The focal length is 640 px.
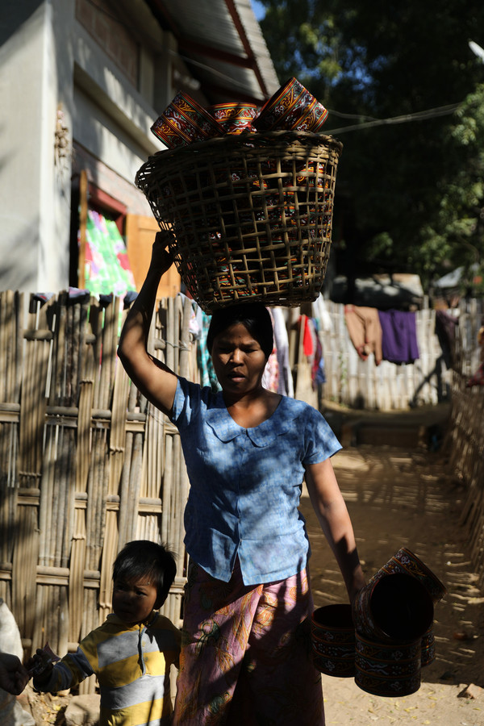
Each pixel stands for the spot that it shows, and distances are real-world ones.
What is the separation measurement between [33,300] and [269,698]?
2380mm

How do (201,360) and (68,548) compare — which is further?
(201,360)

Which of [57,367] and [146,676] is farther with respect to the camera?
[57,367]

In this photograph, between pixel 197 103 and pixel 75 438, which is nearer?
pixel 197 103

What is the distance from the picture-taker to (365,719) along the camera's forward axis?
3277 mm

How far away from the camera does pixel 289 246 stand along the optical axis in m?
1.76

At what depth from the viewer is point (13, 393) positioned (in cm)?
336

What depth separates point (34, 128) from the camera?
4.39 metres

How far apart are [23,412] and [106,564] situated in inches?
35.0

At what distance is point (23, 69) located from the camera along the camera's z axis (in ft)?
14.5

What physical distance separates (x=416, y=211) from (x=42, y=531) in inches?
577

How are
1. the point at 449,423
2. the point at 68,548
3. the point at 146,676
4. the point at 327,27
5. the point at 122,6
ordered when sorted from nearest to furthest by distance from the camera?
the point at 146,676
the point at 68,548
the point at 122,6
the point at 449,423
the point at 327,27

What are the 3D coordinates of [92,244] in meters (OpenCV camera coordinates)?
(-1.32, -1.05, 5.66)

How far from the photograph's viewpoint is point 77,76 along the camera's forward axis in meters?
5.21

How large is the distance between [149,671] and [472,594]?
10.9 ft

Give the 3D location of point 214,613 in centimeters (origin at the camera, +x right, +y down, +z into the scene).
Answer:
(-8, 71, 183)

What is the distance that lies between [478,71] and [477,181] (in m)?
2.58

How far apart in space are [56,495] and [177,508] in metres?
0.63

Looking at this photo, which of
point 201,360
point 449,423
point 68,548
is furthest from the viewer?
point 449,423

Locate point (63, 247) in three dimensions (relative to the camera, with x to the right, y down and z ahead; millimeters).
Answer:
(-1326, -859, 4758)

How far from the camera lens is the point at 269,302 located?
1.90 m

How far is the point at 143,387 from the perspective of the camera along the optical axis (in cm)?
190

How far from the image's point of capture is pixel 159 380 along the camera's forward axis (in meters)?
1.89
